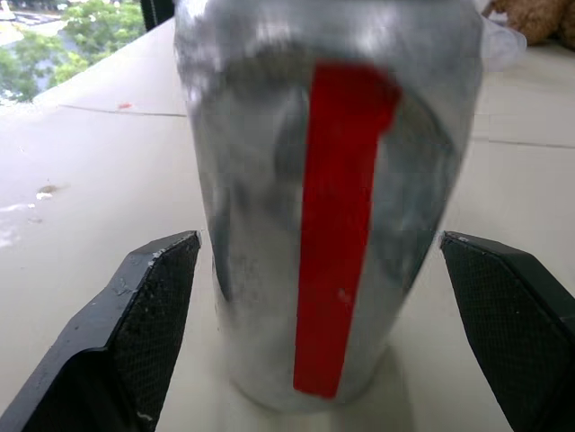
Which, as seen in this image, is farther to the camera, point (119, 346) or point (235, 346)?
point (235, 346)

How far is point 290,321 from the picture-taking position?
8.0 cm

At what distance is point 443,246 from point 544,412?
0.048 m

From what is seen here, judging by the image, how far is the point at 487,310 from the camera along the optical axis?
0.077 meters

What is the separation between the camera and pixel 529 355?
6.6cm

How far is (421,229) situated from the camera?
74 millimetres

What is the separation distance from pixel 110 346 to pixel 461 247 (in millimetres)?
78

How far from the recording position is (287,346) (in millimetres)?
85

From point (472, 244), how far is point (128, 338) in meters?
0.076

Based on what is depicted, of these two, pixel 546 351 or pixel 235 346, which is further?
pixel 235 346

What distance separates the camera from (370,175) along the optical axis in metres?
0.062

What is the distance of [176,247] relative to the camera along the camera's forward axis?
8.4 cm

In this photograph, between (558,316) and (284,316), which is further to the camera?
(284,316)

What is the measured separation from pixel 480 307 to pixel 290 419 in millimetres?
63

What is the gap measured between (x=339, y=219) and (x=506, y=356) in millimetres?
45

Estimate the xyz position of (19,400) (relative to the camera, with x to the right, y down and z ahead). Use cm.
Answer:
(-3.9, 2.7, 5.1)

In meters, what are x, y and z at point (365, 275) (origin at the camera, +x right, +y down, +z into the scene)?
(0.016, 0.013, 0.074)

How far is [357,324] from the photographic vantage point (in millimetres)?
80

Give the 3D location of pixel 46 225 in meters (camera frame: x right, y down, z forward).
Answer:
(-0.122, 0.005, 0.178)

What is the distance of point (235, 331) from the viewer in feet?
0.287

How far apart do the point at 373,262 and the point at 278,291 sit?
21mm
